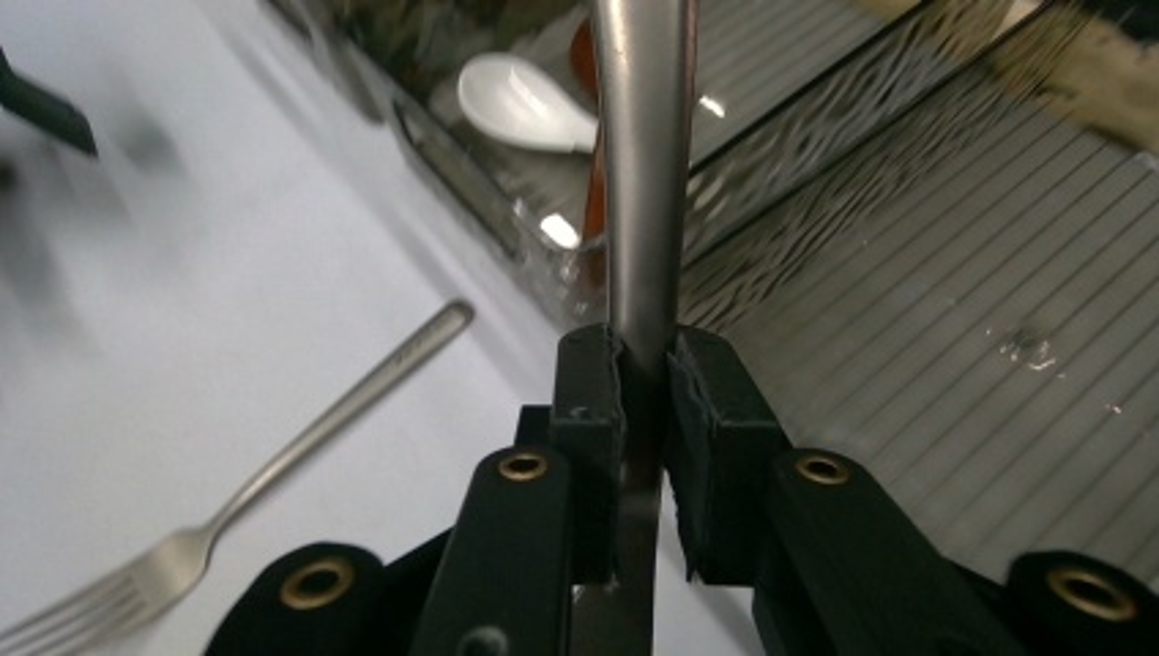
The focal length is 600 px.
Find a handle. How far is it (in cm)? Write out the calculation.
Location: (449, 321)
Edges: (209, 523), (466, 307)
Size in pixels = sqrt((466 - 209)**2 + (523 - 307)**2) = 336 px
Actual size ~ 12.6 cm
Distance = focal length * actual size / size in pixels = 600 * 12.6 / 336 = 22.5 cm
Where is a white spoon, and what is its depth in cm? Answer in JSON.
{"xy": [517, 105], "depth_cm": 28.4}
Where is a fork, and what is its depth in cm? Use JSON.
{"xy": [154, 580], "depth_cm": 21.2}
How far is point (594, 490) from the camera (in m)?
0.074
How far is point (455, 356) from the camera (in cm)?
24.3
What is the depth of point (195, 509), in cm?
22.4
